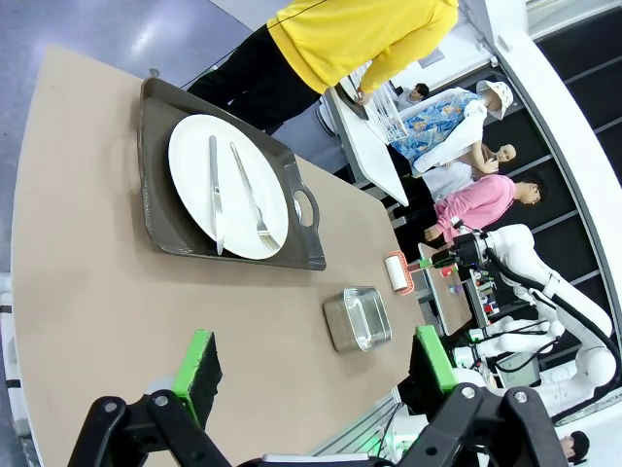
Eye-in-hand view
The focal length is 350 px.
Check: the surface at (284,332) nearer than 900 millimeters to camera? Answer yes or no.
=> Yes.
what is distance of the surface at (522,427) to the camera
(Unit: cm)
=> About 7.6 centimeters.
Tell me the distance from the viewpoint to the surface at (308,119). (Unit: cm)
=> Roughly 309.4 centimeters.
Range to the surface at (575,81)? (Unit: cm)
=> Roughly 346.2 centimeters.
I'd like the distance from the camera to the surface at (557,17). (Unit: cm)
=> Somewhere near 346.0 centimeters.
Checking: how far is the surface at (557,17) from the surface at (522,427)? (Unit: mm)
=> ~5887 millimeters
